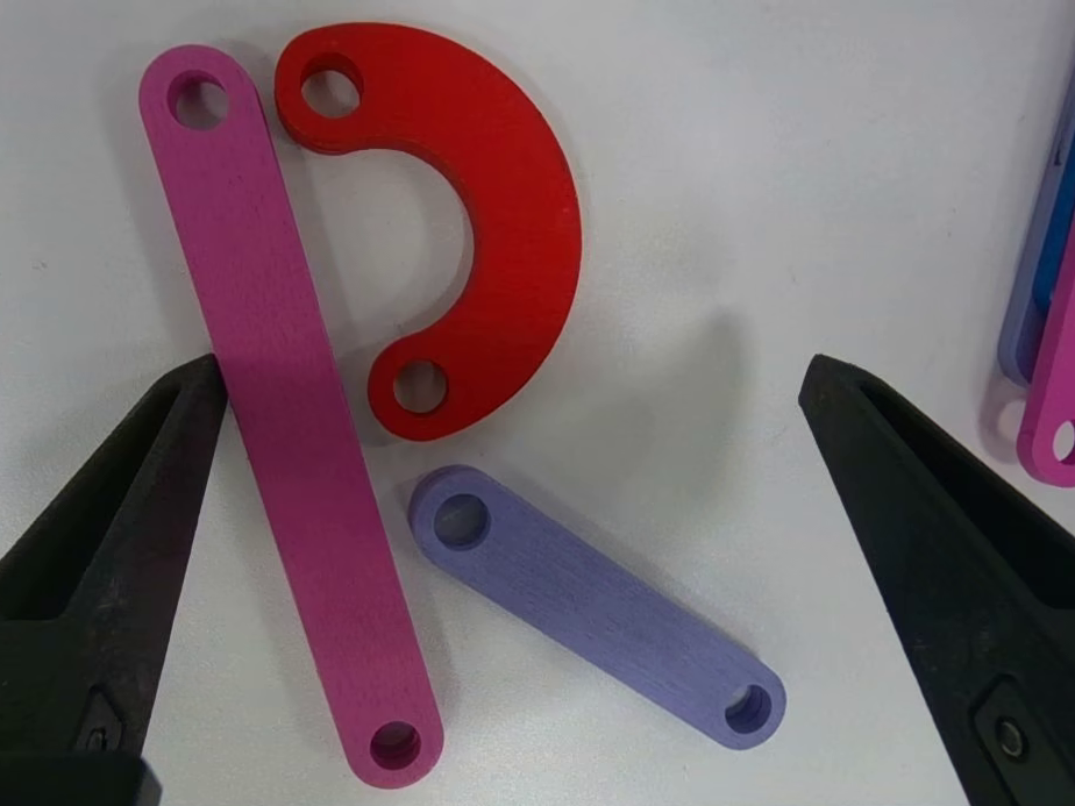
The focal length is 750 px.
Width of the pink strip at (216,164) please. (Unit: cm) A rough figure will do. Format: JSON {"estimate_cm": 2}
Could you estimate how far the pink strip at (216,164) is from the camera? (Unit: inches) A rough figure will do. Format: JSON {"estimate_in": 5}
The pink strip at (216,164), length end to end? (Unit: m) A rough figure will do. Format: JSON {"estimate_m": 0.13}
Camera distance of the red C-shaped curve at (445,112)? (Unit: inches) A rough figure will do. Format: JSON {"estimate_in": 5}
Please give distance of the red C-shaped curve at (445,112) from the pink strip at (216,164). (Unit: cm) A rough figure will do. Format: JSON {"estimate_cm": 4}
